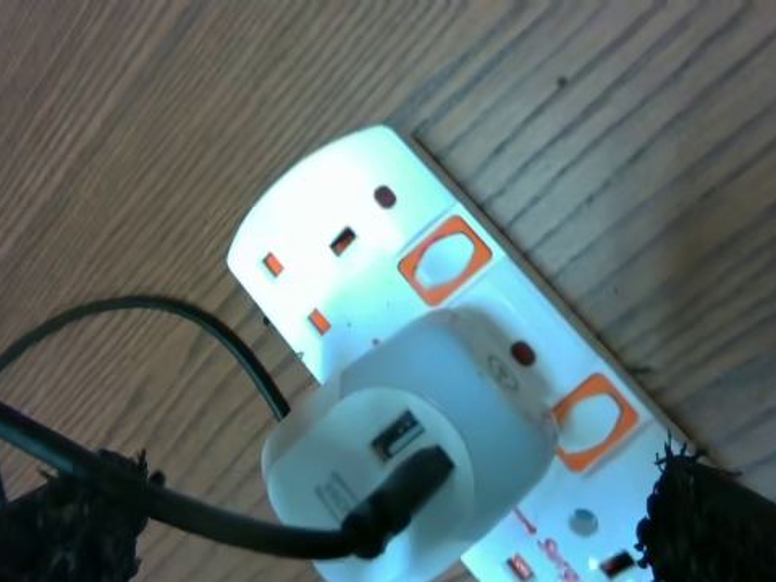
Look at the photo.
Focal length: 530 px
claw tip to the socket at (328, 243) distance: 3 inches
sideways offset of the switch at (600, 424) from fingertips: Right 2 inches
